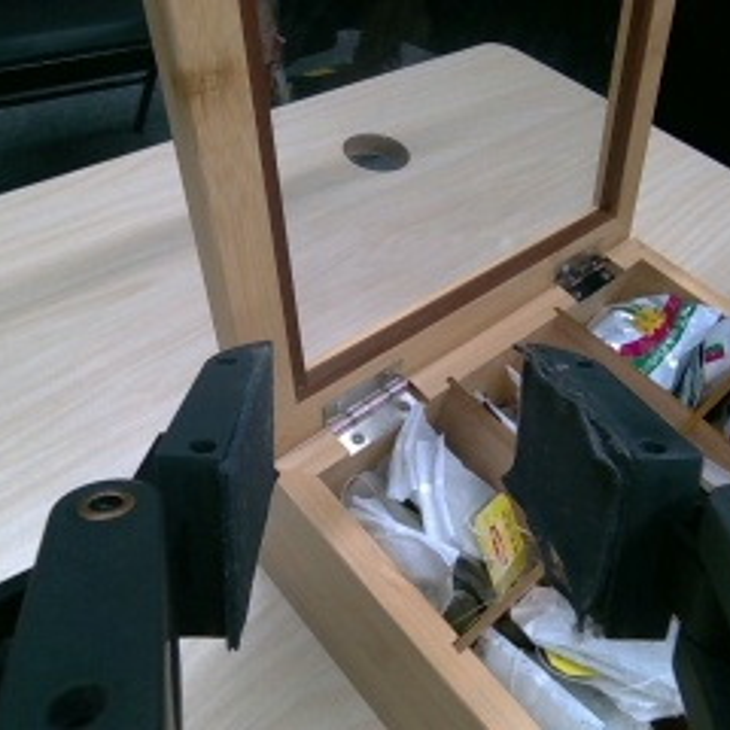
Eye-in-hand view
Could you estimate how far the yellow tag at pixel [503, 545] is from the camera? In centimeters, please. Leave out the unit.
22.6
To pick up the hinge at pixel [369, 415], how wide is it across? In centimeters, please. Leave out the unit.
1.9
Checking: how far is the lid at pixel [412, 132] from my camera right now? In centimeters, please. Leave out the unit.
21.7
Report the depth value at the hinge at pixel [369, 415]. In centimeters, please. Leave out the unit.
23.8
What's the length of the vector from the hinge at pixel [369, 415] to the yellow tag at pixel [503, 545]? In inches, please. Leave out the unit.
2.5
